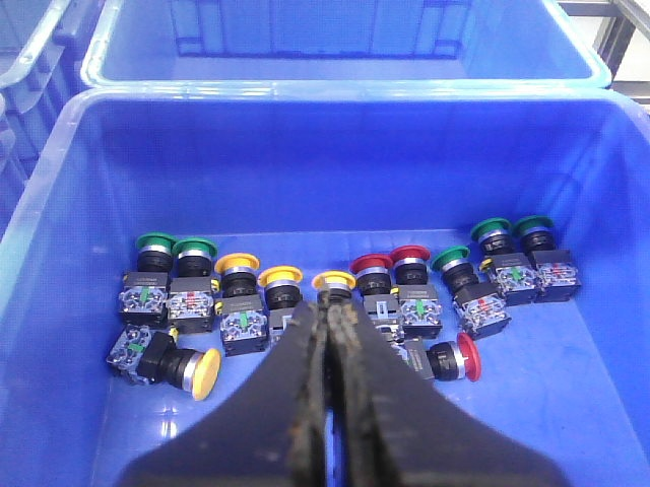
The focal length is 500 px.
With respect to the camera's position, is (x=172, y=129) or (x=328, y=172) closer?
(x=172, y=129)

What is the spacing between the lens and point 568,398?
0.394 metres

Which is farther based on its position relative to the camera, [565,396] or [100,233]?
[565,396]

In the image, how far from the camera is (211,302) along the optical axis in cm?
40.1

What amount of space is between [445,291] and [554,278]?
0.303 feet

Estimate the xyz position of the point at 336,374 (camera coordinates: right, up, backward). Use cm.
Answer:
(0.2, -3.0, -9.9)

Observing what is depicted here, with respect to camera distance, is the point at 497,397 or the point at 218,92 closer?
the point at 218,92

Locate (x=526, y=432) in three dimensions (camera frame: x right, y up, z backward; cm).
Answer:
(15.0, -15.9, -37.6)

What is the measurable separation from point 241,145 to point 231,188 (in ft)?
0.160

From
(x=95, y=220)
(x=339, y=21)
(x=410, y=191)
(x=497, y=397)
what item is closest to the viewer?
(x=95, y=220)

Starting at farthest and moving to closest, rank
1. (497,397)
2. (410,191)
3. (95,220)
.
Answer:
1. (410,191)
2. (497,397)
3. (95,220)

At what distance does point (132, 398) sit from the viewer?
37.2 centimetres

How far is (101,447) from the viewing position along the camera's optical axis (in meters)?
0.349

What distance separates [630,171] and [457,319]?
0.176 meters

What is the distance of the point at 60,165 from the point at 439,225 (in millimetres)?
333

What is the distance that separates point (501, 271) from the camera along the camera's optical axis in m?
0.438

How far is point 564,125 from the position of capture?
1.341ft

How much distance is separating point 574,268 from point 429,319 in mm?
144

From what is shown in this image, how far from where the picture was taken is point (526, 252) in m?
0.461

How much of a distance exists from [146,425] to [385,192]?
267 millimetres

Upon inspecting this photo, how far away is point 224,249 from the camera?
0.466 metres

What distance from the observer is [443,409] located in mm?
70

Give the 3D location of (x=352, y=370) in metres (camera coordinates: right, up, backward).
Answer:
(0.005, -0.025, -0.083)
